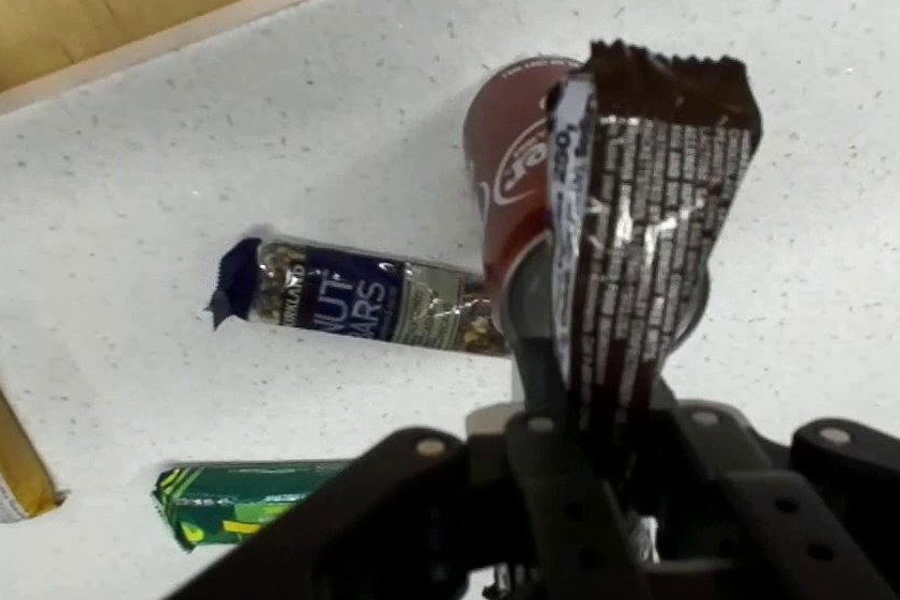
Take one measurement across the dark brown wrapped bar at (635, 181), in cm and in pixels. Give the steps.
True size ≈ 5.7 cm
Endpoints: (567, 390), (676, 56)
Apparent size = √((676 − 567)² + (390 − 56)²) = 351 px
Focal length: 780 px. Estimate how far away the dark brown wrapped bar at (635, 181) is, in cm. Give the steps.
Depth = focal length × true size / apparent size = 780 × 5.7 / 351 = 12.7 cm
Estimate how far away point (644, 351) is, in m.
0.131
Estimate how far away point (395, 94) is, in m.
0.271
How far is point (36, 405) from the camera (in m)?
0.351
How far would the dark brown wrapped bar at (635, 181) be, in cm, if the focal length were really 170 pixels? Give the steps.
Depth = focal length × true size / apparent size = 170 × 5.7 / 351 = 2.8 cm
